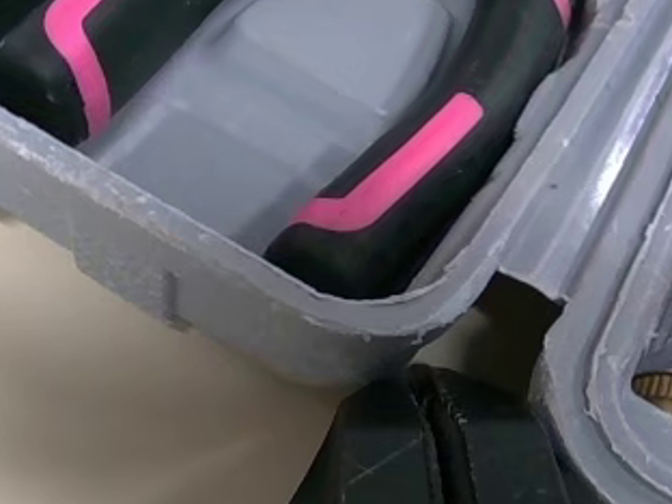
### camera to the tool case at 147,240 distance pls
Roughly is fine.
3 in

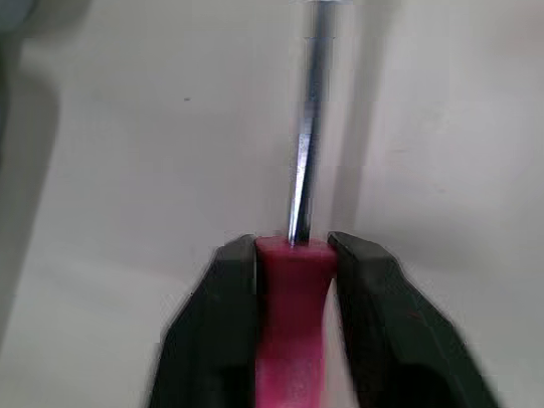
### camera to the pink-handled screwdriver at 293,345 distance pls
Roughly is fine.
4 in

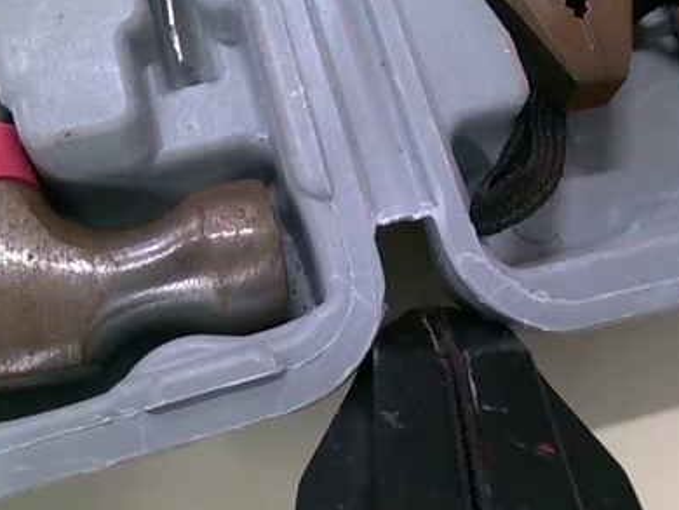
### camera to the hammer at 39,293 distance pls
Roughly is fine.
3 in

